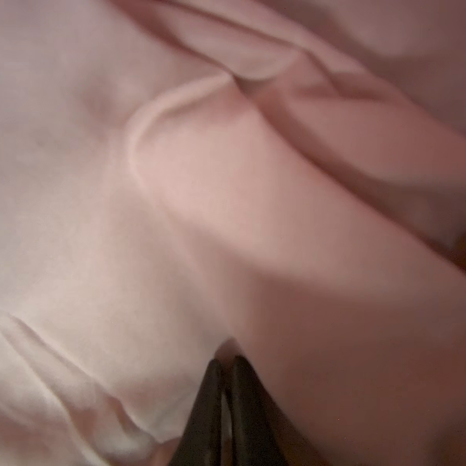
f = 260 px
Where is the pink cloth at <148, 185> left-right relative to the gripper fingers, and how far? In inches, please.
Roughly 0.8 inches to the left.
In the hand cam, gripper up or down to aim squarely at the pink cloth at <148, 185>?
It has to go up to point at the pink cloth at <148, 185>.
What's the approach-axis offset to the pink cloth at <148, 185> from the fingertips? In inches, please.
That'd be 0.5 inches.
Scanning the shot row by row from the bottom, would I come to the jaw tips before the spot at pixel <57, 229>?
Yes.
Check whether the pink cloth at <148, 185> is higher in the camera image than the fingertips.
Yes.
